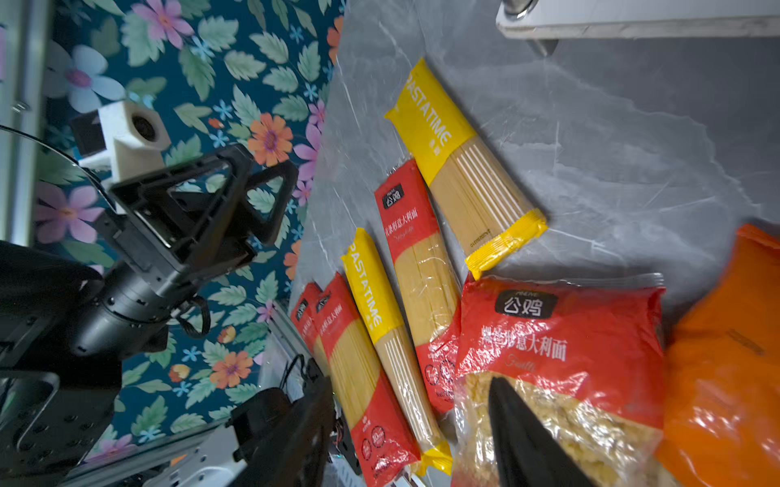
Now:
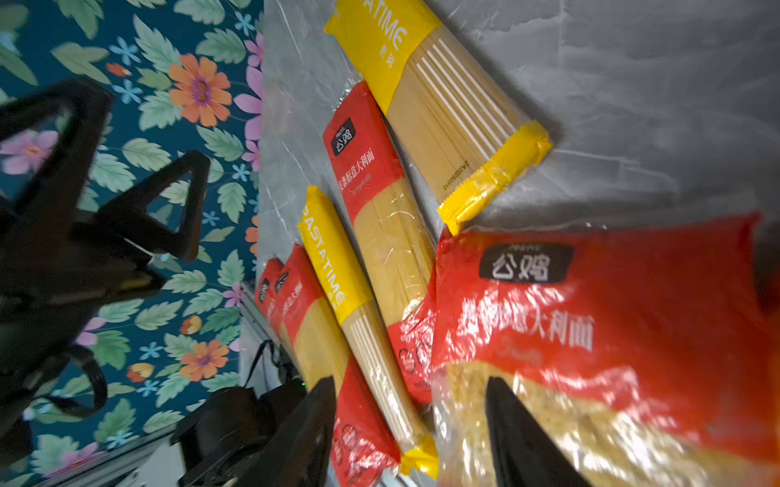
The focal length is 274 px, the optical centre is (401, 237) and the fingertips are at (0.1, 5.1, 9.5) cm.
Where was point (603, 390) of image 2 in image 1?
[571, 387]
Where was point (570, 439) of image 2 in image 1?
[552, 422]
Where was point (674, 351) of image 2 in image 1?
[612, 363]
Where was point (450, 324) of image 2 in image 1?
[472, 343]
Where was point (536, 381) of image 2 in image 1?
[530, 383]
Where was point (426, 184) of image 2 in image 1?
[456, 240]
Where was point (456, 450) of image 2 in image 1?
[471, 438]
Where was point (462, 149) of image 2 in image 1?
[486, 221]
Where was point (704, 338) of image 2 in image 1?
[628, 356]
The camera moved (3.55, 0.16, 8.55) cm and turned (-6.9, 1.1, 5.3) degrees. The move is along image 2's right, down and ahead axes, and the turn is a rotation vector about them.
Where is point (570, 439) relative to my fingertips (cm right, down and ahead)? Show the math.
Match in image 1: (552, 422)
Lens distortion: small
With the camera's turn undone = (552, 422) rotated by (6.9, -1.1, -5.3) degrees = (549, 363)
Shift in y = 363 − 439 = -76 px
Pixels from centre = 363 − 237 = 126 px
Depth = (focal length × move down − pixels from centre × move ahead) ÷ shift = (274 × 0.16 − 126 × 8.55) ÷ (-76) = (43.84 − 1077.3) ÷ (-76) = -1033.46 ÷ (-76) = 13.6 cm
Right of the camera ≈ 8.4 cm
Down from the camera ≈ 9.4 cm
Offset = (right, down, depth) − fingertips = (8.4, 9.4, 13.6) − (0.1, 5.1, 9.5) = (8.3, 4.3, 4.1) cm
Between the fingers? no
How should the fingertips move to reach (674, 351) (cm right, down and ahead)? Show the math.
Match in image 1: (612, 363)
Lens distortion: small
With the camera's turn undone = (612, 363) rotated by (6.9, -1.1, -5.3) degrees = (604, 305)
Shift in x = 604 − 674 = -70 px
Pixels from centre = 604 − 401 = 203 px
Depth = (focal length × move right − pixels from centre × move ahead) ÷ shift = (274 × 3.55 − 203 × 8.55) ÷ (-70) = (972.7 − 1735.65) ÷ (-70) = -762.95 ÷ (-70) = 10.9 cm
Right of the camera ≈ 10.9 cm
Down from the camera ≈ 4.3 cm
Offset = (right, down, depth) − fingertips = (10.9, 4.3, 10.9) − (0.1, 5.1, 9.5) = (10.8, -0.8, 1.4) cm
Between the fingers? no
